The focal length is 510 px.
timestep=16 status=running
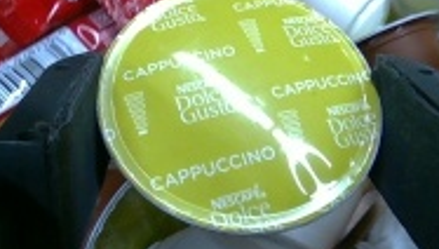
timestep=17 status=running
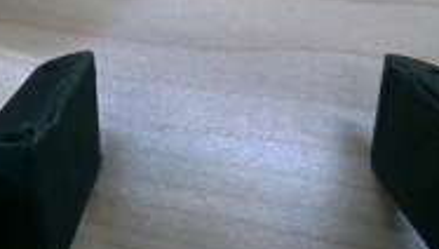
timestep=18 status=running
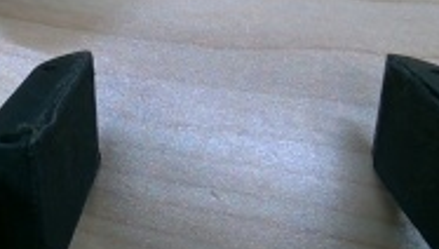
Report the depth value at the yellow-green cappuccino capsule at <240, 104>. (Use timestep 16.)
83 mm
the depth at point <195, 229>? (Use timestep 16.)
124 mm
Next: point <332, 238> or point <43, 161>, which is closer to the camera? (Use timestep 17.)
point <43, 161>
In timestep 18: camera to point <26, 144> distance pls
61 mm
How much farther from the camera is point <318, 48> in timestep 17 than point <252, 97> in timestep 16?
37 mm
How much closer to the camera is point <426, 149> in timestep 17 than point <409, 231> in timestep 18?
25 mm
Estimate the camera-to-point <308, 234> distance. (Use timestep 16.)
117 mm
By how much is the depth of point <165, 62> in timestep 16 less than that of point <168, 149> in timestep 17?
23 mm
